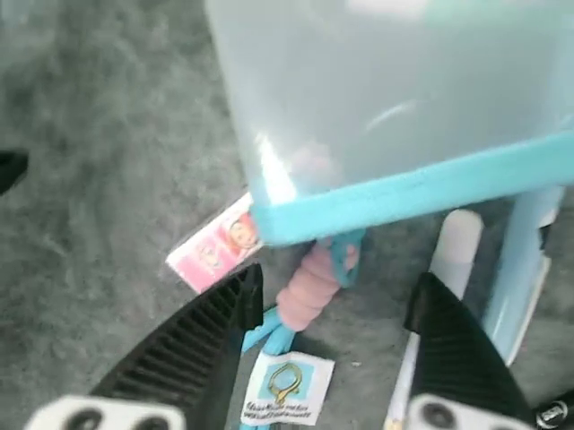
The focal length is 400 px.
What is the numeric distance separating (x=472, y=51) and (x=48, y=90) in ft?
0.439

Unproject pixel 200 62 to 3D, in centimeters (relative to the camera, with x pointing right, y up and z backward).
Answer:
(-3.0, 4.8, -12.7)

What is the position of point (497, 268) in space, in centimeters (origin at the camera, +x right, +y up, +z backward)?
(6.8, -1.8, -13.7)

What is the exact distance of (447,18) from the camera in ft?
0.399

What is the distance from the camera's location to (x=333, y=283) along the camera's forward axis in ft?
0.459

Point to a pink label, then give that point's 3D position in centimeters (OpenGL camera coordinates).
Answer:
(216, 251), at (-2.4, -1.1, -12.4)

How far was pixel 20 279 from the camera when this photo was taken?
14.6cm

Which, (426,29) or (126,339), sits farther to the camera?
(126,339)

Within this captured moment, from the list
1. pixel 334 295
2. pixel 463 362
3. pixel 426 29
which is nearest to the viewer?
pixel 463 362

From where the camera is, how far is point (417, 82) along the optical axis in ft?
0.412

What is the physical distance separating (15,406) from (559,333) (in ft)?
0.680

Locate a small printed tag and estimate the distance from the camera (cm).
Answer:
(282, 391), 15.2 cm

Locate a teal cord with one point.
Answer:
(276, 339)

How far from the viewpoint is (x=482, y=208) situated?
0.437ft

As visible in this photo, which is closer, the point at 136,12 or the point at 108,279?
the point at 136,12

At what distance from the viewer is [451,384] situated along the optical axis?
0.278 feet

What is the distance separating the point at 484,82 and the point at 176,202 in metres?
0.106

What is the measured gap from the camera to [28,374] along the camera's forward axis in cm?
15.5

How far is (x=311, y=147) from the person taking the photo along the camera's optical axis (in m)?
0.131

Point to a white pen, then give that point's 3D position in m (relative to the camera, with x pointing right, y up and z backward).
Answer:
(451, 255), at (0.053, -0.014, -0.137)
